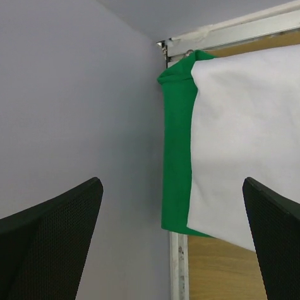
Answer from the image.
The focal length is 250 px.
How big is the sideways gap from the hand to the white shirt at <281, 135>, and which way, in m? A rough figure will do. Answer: 0.10 meters right.
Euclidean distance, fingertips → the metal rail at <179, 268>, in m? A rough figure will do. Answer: Around 0.23 meters.
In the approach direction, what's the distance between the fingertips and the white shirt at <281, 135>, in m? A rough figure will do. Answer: Around 0.08 meters.
